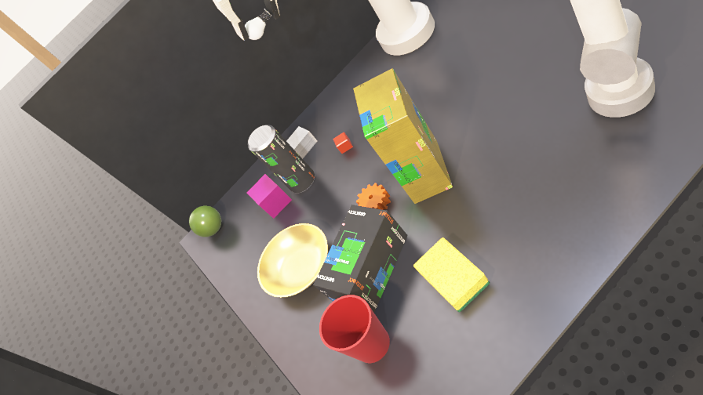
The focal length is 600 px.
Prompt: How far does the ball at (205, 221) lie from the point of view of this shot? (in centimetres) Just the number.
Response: 106.1

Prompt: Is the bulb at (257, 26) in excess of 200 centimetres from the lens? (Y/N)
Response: N

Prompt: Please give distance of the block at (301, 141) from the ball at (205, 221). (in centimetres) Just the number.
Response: 22.2

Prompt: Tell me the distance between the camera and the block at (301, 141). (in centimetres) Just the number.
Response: 108.3

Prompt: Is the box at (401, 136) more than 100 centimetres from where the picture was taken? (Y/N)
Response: N

